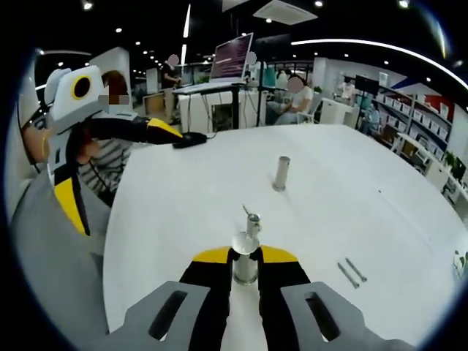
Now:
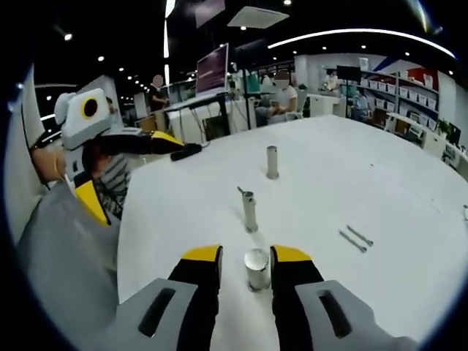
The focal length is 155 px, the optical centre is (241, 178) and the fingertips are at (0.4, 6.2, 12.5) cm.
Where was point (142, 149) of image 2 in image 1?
[137, 136]
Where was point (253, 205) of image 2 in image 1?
[257, 230]
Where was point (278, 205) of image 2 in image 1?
[281, 223]
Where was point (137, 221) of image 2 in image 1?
[130, 211]
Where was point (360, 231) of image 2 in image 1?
[357, 265]
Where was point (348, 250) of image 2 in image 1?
[343, 283]
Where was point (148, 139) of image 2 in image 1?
[144, 126]
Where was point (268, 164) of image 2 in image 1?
[277, 174]
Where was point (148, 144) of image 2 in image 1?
[143, 132]
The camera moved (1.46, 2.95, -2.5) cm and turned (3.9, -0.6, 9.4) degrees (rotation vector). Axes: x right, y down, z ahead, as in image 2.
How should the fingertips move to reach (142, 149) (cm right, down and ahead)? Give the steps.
Match in image 1: (137, 136)
Lens distortion: too large to triangulate
Estimated depth ~ 17.5 cm
Right of the camera ~ -13.2 cm
Down from the camera ~ -3.9 cm
Offset = (right, down, depth) - fingertips = (-13.2, -3.9, 17.5) - (0.4, 6.2, 12.5) = (-13.6, -10.1, 5.0) cm
Would closing now pinch that exact spot? no
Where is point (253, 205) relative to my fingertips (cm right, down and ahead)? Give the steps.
Match in image 1: (257, 230)
Lens distortion: small
Without the rotation = (257, 230) rotated by (-3.9, 0.6, -9.4) degrees = (268, 238)
Disparity in y = 238 - 205 = 33 px
Pixels from centre = 238 - 178 = 60 px
Depth = (focal length * move down - pixels from centre * move ahead) / disparity = (155 * 2.95 - 60 * (-2.5)) / 33 = (457.25 - (-150)) / 33 = 607.25 / 33 = 18.4 cm
Right of the camera = (x - centre x) * depth / focal length = (253 - 241) * 18.4 / 155 = 1.4 cm
Down from the camera = (y - centre y) * depth / focal length = (205 - 178) * 18.4 / 155 = 3.2 cm
Offset = (right, down, depth) - fingertips = (1.4, 3.2, 18.4) - (0.4, 6.2, 12.5) = (1.0, -3.0, 5.9) cm
Would closing now pinch that exact spot? no
